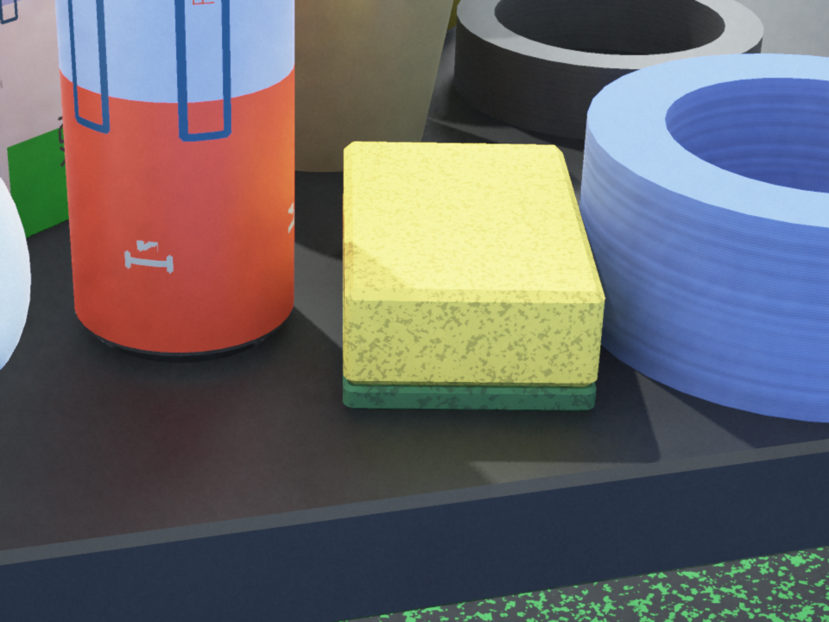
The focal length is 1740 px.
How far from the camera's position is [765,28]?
64.4 cm

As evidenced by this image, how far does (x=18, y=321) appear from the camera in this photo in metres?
0.338

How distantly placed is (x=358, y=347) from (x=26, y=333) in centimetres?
8.8

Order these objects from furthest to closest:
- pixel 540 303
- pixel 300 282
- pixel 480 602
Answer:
pixel 480 602
pixel 300 282
pixel 540 303

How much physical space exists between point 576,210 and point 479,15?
16.6 cm

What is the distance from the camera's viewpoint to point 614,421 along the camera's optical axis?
0.390m

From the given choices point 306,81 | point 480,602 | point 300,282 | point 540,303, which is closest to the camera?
point 540,303

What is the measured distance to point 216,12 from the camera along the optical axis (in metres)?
0.366

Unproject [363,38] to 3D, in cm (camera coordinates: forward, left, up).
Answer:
(48.6, 1.4, 7.6)

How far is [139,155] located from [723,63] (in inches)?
6.62

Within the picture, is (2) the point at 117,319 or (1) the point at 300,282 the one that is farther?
(1) the point at 300,282

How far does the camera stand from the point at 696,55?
541 millimetres

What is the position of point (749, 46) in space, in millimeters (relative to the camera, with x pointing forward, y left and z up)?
(550, -106, 84)

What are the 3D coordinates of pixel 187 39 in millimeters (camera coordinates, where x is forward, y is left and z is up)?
(367, 48, 57)

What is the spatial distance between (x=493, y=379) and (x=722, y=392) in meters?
0.054

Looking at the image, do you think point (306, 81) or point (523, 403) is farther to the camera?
point (306, 81)

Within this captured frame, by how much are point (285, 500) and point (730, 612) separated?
3.646ft

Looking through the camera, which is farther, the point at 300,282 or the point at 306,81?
the point at 306,81

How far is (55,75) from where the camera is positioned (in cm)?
45.3

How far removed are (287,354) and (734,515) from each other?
4.34 inches

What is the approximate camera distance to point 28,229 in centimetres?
46.2

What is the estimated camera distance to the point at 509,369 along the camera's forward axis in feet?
1.268

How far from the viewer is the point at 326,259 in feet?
1.504
